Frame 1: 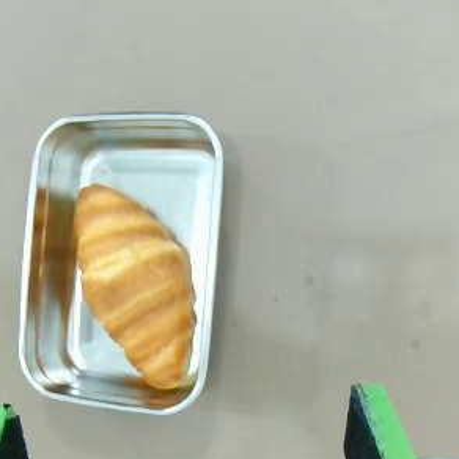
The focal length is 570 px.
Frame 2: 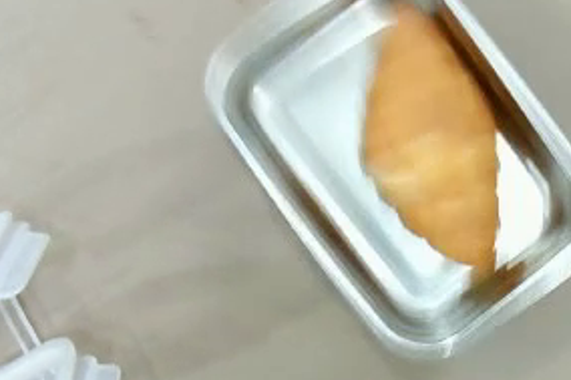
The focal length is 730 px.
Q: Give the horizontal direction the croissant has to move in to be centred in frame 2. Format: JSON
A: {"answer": "left"}
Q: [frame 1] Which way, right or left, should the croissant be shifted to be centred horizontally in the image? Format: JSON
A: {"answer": "right"}
